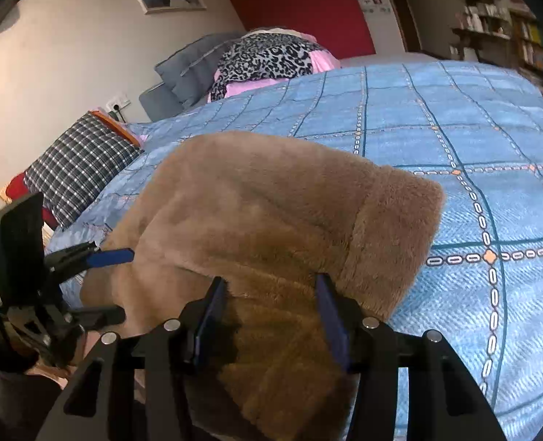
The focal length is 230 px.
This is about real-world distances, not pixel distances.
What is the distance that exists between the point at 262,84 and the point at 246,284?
3.945 ft

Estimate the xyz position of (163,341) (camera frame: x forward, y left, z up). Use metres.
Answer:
(0.062, 0.037, -0.042)

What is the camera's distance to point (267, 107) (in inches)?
24.11

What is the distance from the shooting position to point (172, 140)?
72.2 cm

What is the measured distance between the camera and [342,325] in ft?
0.243

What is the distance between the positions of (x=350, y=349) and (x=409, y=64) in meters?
0.812

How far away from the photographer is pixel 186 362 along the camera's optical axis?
0.059 metres

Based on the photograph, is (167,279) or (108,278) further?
(108,278)

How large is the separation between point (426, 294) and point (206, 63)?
2031 mm

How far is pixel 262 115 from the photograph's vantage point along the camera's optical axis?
1.863ft

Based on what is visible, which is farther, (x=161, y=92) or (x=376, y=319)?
(x=161, y=92)

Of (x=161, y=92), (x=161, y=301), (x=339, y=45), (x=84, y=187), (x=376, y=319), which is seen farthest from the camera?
(x=339, y=45)

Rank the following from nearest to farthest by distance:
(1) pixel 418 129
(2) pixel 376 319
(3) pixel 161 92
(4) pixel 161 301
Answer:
(2) pixel 376 319 < (4) pixel 161 301 < (1) pixel 418 129 < (3) pixel 161 92

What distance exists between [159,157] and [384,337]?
0.728 m

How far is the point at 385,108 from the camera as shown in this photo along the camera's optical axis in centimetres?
37.5

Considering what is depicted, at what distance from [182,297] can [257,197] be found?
0.083 m

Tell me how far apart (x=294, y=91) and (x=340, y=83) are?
0.148 m

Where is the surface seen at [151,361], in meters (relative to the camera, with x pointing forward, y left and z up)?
(0.052, 0.037, -0.044)

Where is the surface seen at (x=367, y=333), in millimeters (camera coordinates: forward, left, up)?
(67, -34, -40)

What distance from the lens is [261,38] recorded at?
3.671ft

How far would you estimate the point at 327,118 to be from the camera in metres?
0.417

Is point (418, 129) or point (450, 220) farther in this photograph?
point (418, 129)

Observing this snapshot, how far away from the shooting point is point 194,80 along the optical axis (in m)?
1.362
